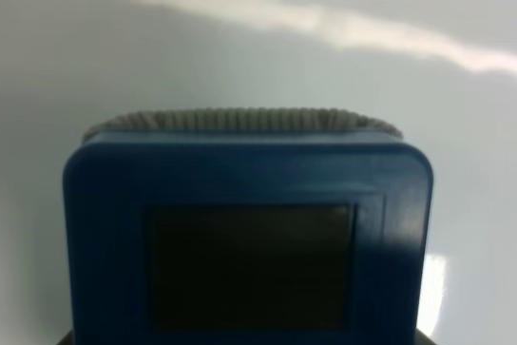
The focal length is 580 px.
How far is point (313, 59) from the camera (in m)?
0.165
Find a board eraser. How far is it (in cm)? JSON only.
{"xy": [246, 285], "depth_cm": 8.6}
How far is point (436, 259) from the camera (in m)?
0.185
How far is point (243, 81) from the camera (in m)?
0.164
